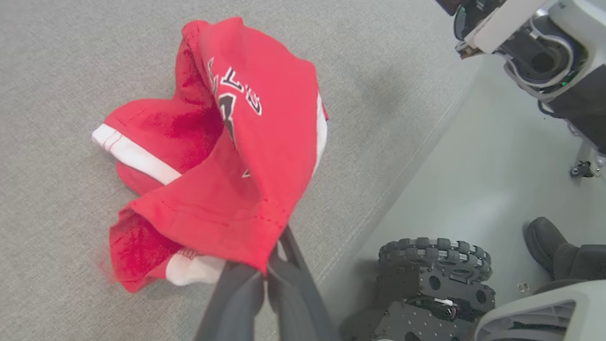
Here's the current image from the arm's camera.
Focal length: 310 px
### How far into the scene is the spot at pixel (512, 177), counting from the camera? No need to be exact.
Its depth is about 93 centimetres.

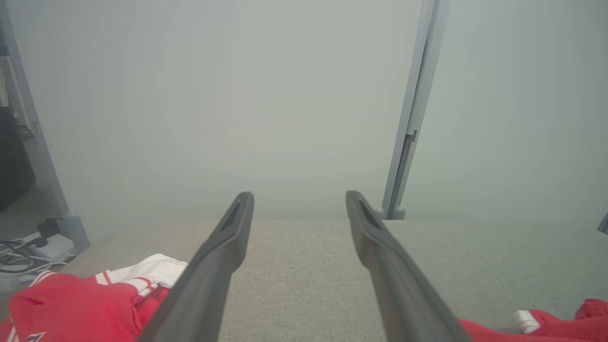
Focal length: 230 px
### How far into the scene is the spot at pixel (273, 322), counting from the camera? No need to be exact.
Its depth is about 25 centimetres.

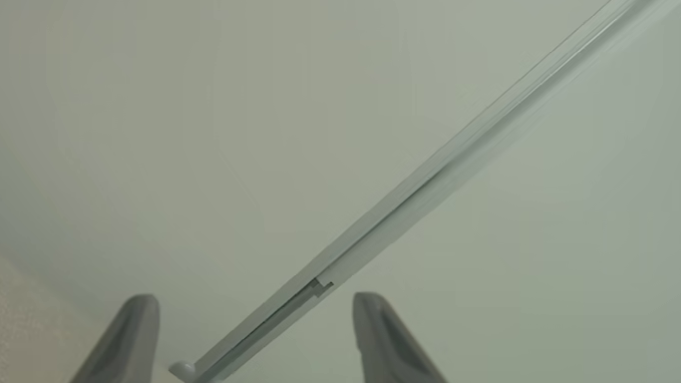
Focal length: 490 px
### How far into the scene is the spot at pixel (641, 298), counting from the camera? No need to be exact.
Its depth is about 99 centimetres.

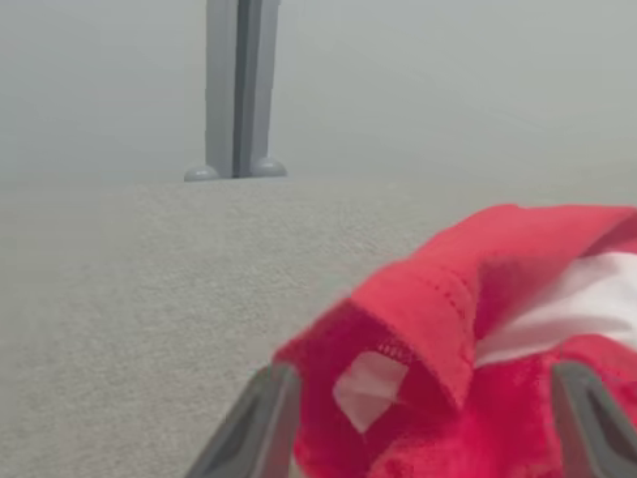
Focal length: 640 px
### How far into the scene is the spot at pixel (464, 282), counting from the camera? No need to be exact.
Its depth is about 13 centimetres.

